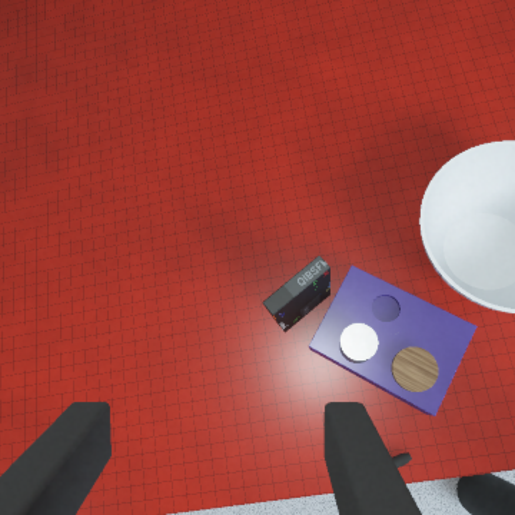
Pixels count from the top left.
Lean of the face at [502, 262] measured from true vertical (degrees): 90
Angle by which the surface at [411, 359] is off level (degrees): 0
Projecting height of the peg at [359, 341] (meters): 0.040
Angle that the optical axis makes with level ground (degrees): 72
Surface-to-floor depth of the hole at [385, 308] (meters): 0.007
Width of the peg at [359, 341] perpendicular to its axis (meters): 0.031
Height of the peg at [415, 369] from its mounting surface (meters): 0.009
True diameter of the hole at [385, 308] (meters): 0.026
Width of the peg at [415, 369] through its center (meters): 0.038
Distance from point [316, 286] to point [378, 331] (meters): 0.077
